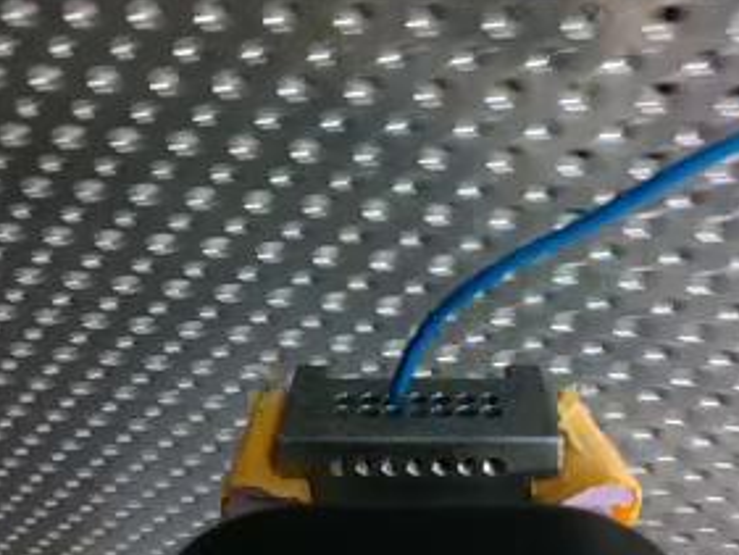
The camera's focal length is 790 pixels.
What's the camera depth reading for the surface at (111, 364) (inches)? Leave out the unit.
13.0
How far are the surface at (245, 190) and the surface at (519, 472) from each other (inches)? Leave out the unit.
6.7
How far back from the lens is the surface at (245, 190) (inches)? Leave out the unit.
10.3
